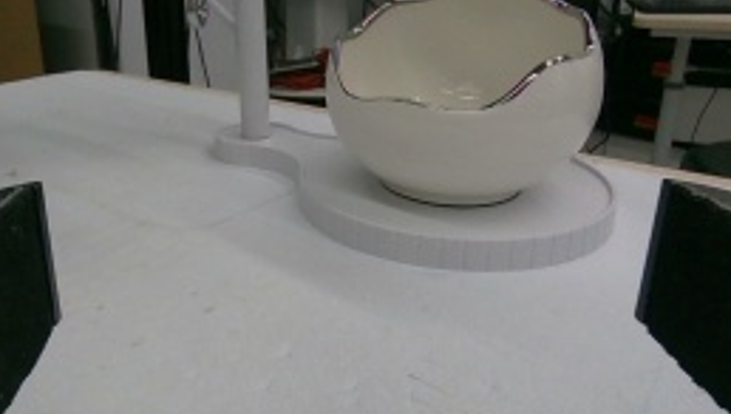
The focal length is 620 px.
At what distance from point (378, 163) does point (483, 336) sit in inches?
4.12

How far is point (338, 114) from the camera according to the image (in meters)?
0.303

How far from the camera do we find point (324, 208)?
30.6 centimetres

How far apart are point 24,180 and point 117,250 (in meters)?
0.136

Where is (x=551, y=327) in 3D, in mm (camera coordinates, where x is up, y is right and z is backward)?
(-43, 66, -237)

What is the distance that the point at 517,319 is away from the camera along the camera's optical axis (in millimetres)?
241

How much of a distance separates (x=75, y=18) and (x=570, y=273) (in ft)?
5.704

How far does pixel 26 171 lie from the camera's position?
38.1 cm

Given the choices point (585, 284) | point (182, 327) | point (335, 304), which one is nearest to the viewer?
point (182, 327)

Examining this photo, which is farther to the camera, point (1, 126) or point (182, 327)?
point (1, 126)

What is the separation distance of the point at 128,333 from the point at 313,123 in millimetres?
302

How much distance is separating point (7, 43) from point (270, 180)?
1.311m

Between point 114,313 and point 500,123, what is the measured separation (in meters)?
0.174

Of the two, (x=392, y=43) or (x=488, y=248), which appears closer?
(x=488, y=248)

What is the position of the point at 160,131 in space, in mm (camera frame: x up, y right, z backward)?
(60, -163, -471)

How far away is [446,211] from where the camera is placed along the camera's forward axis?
0.301 meters

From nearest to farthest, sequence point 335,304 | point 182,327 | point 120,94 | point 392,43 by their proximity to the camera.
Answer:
1. point 182,327
2. point 335,304
3. point 392,43
4. point 120,94

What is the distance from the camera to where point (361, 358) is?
8.43 inches

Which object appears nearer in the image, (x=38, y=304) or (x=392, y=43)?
(x=38, y=304)

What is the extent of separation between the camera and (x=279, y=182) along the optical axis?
0.372 metres

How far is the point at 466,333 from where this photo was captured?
23.2cm

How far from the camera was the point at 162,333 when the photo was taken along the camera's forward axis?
222mm

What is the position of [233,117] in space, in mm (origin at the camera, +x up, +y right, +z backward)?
(77, -114, -518)
